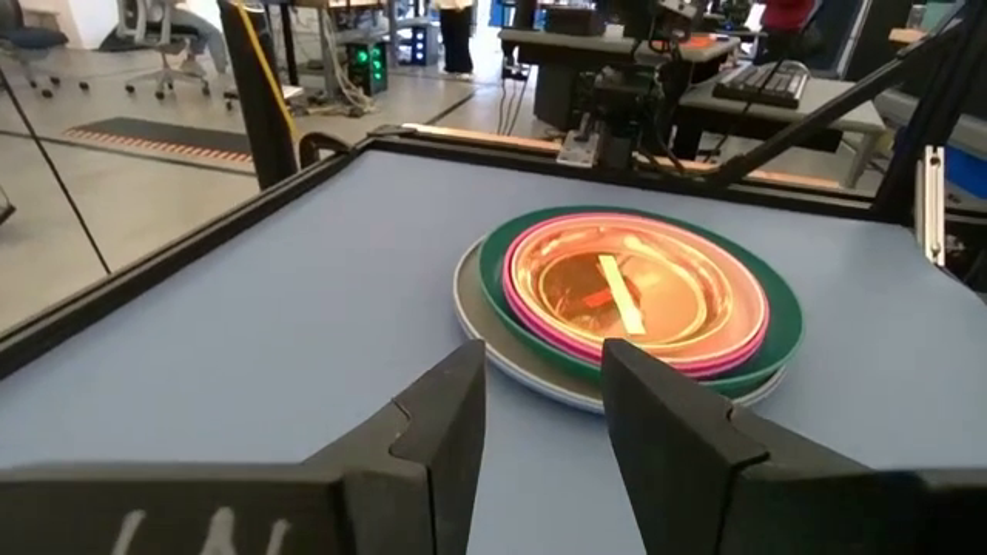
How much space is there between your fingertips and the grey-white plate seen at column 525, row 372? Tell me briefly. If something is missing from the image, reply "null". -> 8.5 inches away.
